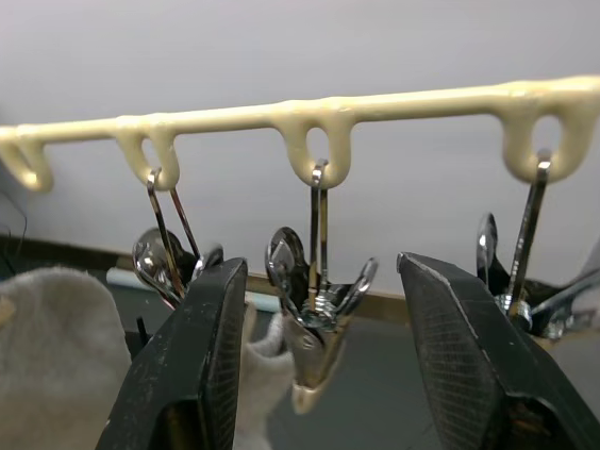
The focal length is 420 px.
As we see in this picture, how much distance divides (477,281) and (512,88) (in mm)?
62

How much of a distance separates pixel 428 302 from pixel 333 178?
0.215ft

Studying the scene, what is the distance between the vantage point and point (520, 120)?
0.113 m

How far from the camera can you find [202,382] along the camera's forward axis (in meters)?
0.061

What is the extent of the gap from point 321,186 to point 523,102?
0.216ft

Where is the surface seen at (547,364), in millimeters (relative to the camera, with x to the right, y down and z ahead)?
(37, 21, 64)

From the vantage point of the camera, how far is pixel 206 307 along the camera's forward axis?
0.242 ft

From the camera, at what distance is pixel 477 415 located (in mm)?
66

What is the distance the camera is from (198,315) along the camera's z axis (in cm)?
7.3

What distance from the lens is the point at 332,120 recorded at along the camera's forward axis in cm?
12.7

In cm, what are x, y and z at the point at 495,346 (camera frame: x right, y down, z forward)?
(3.0, 1.9, 6.6)

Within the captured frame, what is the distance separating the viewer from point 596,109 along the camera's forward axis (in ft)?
0.349

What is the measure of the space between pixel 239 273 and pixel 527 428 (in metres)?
0.058

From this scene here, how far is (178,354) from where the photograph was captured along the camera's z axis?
66 millimetres
